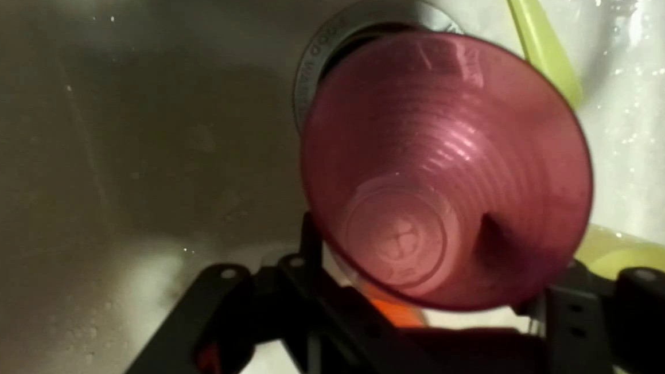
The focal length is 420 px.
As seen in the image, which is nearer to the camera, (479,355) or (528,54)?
(479,355)

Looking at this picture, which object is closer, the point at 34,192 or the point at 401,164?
the point at 401,164

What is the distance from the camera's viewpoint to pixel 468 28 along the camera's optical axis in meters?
0.241

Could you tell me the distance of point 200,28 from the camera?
22.4 cm

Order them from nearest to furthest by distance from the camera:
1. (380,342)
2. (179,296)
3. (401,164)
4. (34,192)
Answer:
(380,342), (401,164), (34,192), (179,296)

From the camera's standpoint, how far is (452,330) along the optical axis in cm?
9.8

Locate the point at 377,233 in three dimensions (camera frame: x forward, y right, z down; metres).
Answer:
(0.178, 0.019, 0.020)

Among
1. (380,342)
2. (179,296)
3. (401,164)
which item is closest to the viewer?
(380,342)

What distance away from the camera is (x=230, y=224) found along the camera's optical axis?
25.6 cm

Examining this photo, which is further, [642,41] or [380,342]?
[642,41]

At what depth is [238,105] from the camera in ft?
0.777

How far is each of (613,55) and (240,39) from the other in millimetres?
218

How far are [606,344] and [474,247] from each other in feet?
0.258

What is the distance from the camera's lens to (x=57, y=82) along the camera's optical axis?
0.221 meters

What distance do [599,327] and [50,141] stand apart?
25.9cm

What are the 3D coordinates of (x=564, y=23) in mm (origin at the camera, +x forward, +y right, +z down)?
(246, 133, -94)

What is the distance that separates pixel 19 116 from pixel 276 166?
139 mm

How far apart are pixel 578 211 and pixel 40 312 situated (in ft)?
0.954

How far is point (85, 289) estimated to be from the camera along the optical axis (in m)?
0.254

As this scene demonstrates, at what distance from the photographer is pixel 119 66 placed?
0.223m

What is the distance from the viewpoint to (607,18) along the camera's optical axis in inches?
9.74

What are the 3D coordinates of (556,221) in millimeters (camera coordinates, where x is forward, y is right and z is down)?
(115, 60, 9)

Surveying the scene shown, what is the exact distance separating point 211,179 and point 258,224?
39 millimetres
